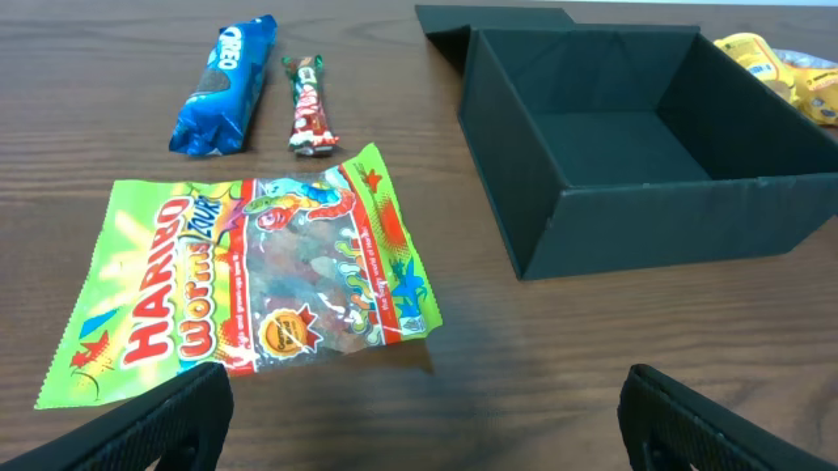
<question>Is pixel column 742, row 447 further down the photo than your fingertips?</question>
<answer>Yes.</answer>
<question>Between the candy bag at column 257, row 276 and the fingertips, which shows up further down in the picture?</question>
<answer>The fingertips are further down in the picture.</answer>
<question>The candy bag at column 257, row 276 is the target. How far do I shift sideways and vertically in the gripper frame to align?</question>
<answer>The gripper should go 89 millimetres left and 49 millimetres down.</answer>
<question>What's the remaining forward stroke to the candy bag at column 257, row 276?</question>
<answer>Close to 125 millimetres.</answer>
